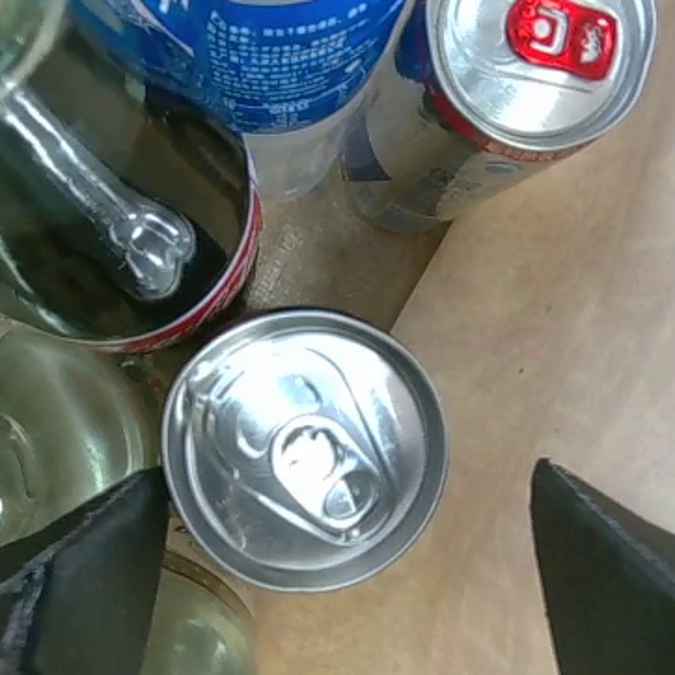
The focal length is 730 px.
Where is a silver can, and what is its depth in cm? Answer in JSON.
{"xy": [306, 446], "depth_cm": 13.4}
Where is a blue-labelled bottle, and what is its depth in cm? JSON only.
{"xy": [252, 21], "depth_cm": 12.2}
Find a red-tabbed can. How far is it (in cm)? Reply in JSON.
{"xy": [530, 47], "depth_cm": 15.3}
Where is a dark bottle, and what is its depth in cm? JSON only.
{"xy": [105, 206], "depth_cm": 8.7}
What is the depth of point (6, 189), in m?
0.073
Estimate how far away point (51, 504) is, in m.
0.141
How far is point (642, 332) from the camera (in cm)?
16.8
